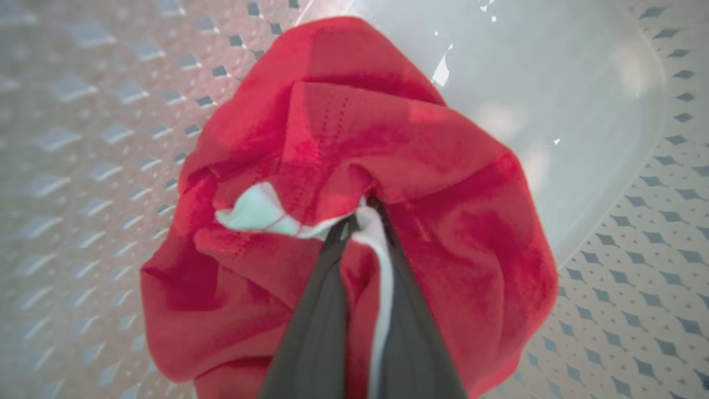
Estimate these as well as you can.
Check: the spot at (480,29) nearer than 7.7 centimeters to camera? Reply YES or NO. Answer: NO
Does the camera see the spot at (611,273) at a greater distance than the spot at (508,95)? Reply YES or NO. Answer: YES
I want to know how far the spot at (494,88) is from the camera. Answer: approx. 16.2 centimeters
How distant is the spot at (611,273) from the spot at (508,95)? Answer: approx. 15.2 centimeters
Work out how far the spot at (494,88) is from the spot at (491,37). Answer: approx. 2.8 centimeters
